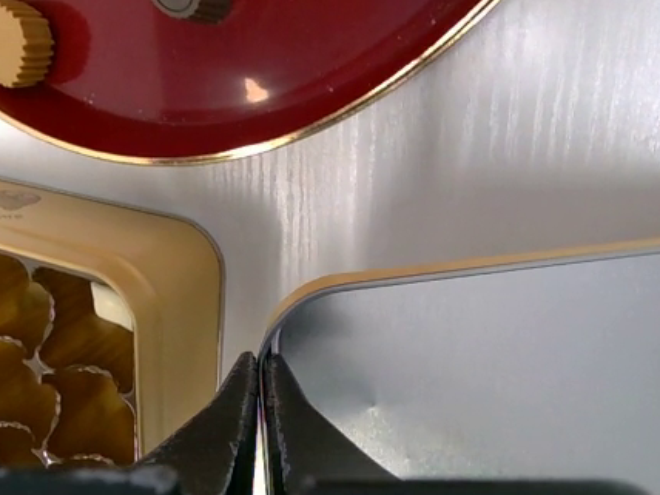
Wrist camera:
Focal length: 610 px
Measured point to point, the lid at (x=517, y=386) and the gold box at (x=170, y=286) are 117 mm apart.
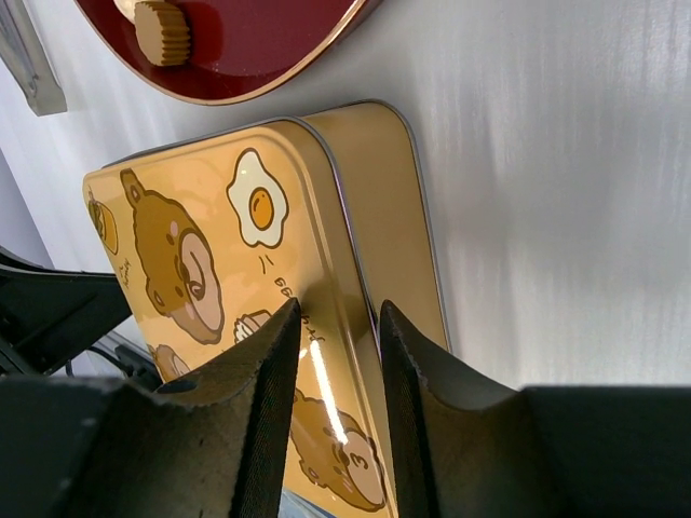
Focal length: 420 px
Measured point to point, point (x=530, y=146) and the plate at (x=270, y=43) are 122 mm apart.
